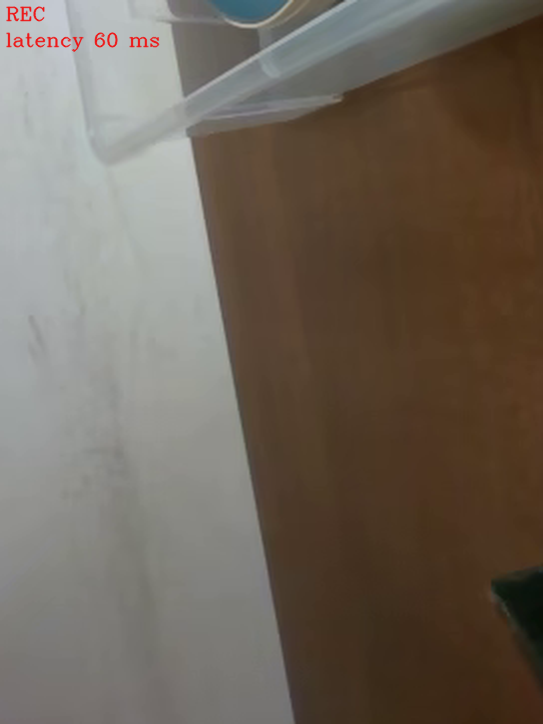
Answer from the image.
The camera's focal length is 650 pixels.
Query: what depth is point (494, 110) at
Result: The depth is 0.291m.
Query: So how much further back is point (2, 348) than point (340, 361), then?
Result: Around 0.076m, I think.
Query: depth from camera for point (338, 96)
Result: 0.386m, roughly.
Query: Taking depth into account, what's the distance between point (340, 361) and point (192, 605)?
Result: Looks like 0.315m.
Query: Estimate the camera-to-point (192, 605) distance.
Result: Roughly 0.655m from the viewpoint.
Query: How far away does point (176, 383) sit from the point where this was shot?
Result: Close to 0.622m.
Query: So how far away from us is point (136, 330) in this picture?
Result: Point (136, 330) sits about 0.598m away.
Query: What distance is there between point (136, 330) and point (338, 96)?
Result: approx 0.301m
